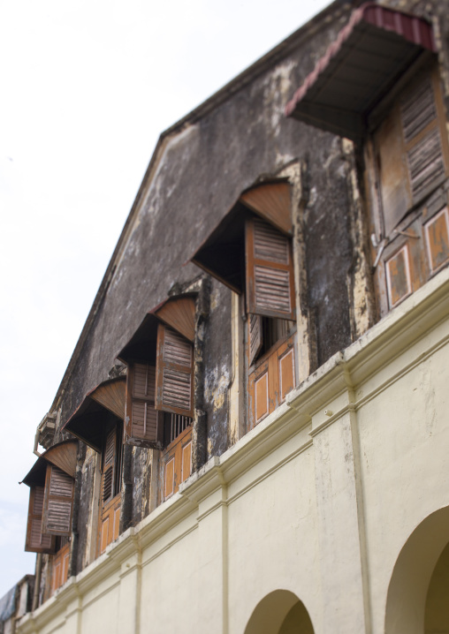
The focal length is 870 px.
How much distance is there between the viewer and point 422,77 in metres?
6.68

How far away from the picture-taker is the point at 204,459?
858 cm

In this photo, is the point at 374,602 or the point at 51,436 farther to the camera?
the point at 51,436

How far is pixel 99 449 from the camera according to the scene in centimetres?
1177

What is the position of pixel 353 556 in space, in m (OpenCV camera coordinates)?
(0.85, 1.57, 5.71)

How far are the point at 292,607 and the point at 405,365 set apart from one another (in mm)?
2927

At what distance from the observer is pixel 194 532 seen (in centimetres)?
827

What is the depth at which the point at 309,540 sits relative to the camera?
636 centimetres

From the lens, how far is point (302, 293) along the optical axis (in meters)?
7.46

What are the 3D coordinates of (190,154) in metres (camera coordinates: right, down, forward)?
(-0.43, -2.04, 10.89)

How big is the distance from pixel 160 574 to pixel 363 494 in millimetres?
3613

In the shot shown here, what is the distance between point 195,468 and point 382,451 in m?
3.13

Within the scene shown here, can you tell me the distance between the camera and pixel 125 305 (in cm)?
1223

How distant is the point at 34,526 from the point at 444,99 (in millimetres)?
9791

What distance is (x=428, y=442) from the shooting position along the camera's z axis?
5.37m

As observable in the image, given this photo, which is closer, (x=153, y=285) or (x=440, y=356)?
(x=440, y=356)

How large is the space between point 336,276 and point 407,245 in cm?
90

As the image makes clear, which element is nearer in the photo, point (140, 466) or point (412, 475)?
point (412, 475)

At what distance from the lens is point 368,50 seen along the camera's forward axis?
6.45 m

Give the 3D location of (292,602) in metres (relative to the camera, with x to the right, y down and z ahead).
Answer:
(0.55, 2.30, 7.00)

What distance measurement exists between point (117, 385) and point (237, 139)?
3290 mm

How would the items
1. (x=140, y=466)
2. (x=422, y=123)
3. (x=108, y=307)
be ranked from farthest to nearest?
(x=108, y=307) → (x=140, y=466) → (x=422, y=123)

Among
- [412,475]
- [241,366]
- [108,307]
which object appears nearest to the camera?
[412,475]
